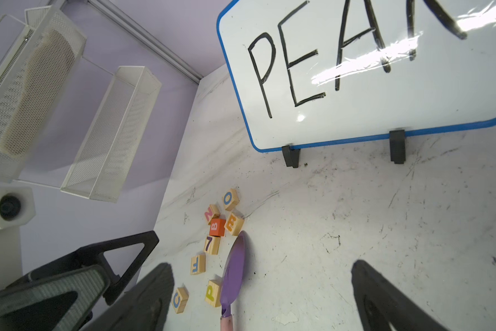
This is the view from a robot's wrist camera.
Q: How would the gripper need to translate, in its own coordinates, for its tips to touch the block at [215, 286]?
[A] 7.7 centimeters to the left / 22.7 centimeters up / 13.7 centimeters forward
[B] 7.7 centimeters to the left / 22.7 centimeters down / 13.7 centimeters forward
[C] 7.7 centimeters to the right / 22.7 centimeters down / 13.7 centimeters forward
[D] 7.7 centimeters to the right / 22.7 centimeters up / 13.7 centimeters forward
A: B
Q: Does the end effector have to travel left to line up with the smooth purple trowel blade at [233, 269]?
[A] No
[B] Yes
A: B
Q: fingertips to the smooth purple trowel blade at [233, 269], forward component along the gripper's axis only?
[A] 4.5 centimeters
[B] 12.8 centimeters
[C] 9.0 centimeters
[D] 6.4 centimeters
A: B
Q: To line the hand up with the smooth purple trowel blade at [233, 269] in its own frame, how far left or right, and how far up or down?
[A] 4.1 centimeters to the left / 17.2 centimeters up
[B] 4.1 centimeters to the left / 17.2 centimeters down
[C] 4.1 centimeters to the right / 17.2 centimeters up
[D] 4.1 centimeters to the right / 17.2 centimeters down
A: B
